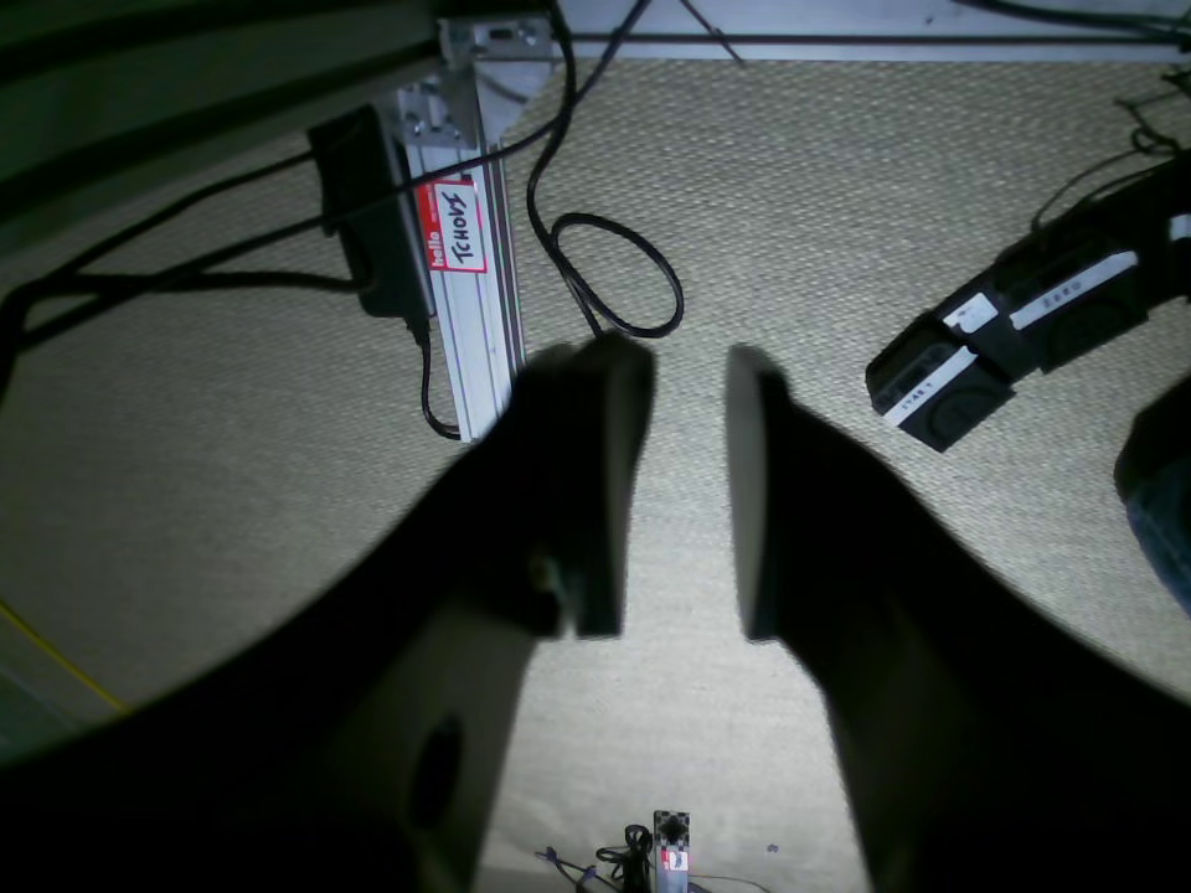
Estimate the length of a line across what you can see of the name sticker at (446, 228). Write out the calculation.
Actual size ≈ 4.8 cm
Edge pixels: (423, 232), (484, 222)
Size in pixels = √((484 − 423)² + (232 − 222)²) = 62 px
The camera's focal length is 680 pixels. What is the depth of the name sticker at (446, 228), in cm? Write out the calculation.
Distance from the camera = focal length × actual size ÷ size in pixels = 680 × 4.8 ÷ 62 = 52.6 cm
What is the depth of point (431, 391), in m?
0.755
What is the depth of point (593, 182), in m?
0.604
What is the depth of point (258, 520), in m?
0.892
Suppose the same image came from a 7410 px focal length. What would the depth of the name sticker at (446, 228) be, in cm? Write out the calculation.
Distance from the camera = focal length × actual size ÷ size in pixels = 7410 × 4.8 ÷ 62 = 573.7 cm
